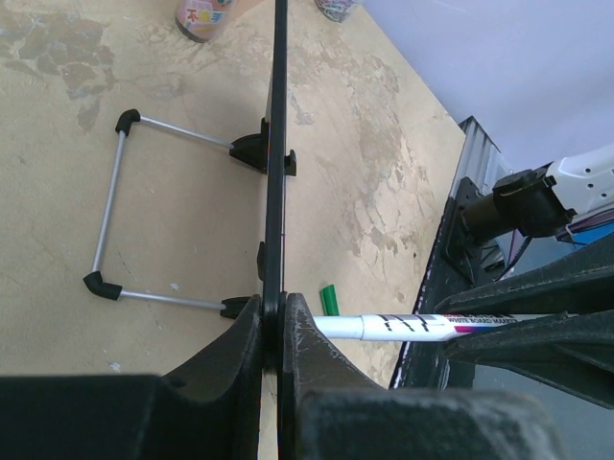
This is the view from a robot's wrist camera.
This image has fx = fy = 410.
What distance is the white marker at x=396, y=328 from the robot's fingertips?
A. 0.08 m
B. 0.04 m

B

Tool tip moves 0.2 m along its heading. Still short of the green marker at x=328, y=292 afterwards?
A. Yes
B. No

B

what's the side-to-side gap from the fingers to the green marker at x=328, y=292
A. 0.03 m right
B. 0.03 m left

A

